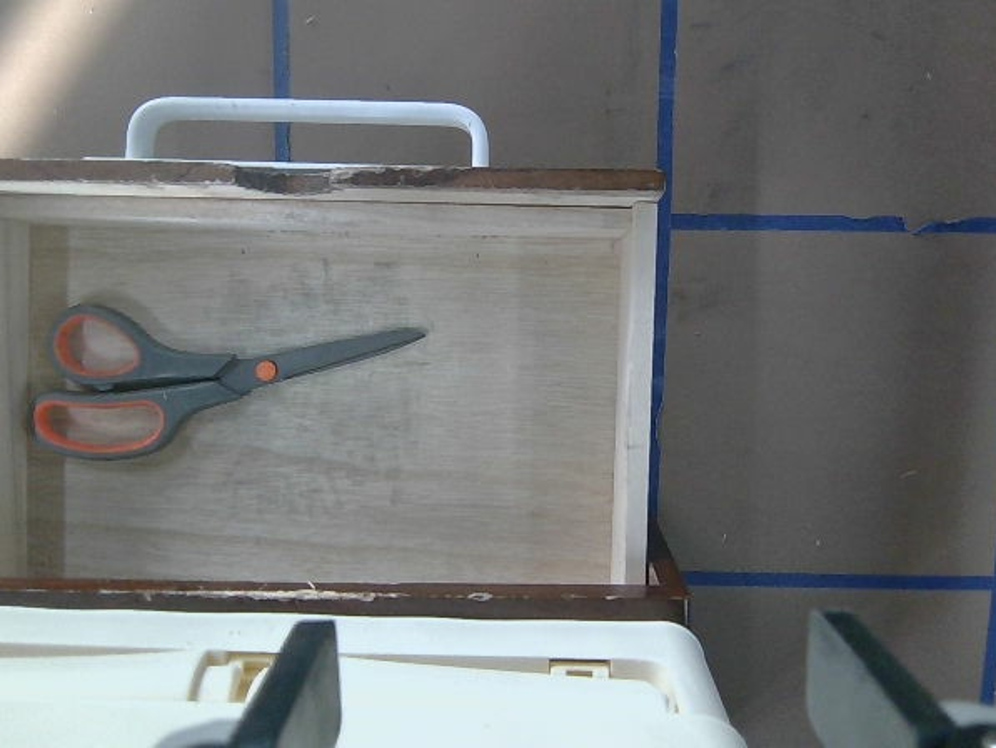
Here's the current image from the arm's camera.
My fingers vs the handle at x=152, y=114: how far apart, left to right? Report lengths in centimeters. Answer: That's 17.4 cm to the left.
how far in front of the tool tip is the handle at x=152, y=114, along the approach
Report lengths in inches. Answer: Approximately 7.8 in.
